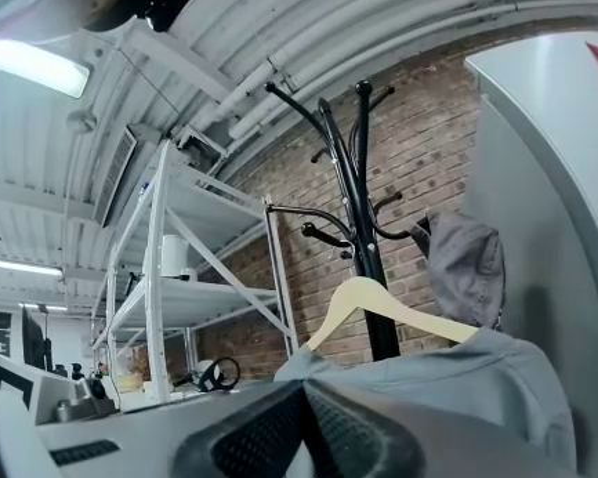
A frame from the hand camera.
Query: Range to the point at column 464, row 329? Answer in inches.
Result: It's about 7.5 in away.
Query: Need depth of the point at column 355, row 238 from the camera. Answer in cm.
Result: Somewhere near 38.4 cm.
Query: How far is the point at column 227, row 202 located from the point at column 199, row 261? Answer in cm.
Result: It's about 70.7 cm.
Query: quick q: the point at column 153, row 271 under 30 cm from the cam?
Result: no
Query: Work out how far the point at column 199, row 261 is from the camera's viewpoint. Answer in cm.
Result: Roughly 147.0 cm from the viewpoint.
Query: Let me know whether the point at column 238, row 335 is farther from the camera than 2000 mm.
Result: no
